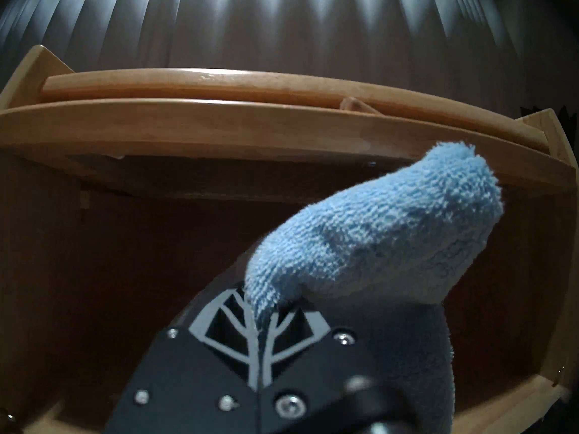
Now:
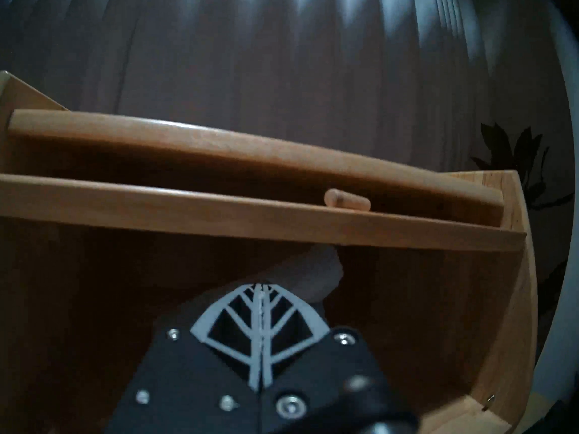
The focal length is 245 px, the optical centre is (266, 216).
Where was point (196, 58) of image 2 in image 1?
hidden
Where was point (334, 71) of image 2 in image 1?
[363, 72]
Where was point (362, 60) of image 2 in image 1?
[390, 59]
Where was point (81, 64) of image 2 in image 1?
hidden
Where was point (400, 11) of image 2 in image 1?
[421, 8]
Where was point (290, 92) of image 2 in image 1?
hidden
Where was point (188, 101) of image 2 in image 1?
hidden
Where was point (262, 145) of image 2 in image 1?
[273, 78]
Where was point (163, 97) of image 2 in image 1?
hidden
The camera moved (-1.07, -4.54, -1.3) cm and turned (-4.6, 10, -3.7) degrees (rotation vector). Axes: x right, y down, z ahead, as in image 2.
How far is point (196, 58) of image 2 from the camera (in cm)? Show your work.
Same point in image 1: hidden, so can't triangulate
Depth by eye: about 92.4 cm
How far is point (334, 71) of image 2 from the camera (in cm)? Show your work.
Same point in image 1: (363, 72)
Lens distortion: too large to triangulate
Depth by eye: about 101.8 cm
